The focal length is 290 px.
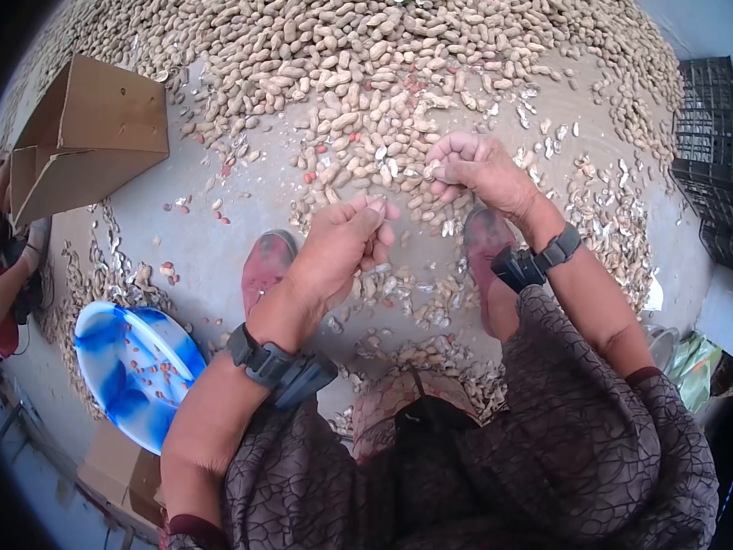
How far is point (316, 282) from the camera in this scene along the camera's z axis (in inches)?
8.63

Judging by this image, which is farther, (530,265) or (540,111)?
(540,111)

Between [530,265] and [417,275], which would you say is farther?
[417,275]

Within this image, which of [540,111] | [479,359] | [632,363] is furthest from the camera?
[479,359]

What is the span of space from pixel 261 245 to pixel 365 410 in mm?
330

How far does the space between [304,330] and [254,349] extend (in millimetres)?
45

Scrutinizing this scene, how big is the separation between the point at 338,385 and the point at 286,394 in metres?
0.308

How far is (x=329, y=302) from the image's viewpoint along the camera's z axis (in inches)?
9.38

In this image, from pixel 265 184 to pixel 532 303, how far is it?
0.397 m

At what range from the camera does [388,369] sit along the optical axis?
0.513 m

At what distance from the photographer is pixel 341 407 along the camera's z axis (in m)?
0.548

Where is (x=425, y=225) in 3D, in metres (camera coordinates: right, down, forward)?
(0.091, -0.078, 0.435)

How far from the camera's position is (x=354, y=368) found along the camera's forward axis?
0.515 meters

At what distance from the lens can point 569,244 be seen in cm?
23.3

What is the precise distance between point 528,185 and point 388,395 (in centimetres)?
39.2

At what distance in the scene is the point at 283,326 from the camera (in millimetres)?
206

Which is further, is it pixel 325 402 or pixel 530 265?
pixel 325 402

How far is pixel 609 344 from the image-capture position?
0.217 meters

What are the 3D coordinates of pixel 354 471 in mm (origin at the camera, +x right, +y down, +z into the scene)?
(-16, 173, 209)

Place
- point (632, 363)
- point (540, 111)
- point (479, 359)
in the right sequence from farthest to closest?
point (479, 359), point (540, 111), point (632, 363)

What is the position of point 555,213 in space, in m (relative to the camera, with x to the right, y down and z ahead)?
(0.187, -0.063, 0.235)

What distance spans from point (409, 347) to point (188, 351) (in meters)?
0.415

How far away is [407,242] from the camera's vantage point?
1.463 ft
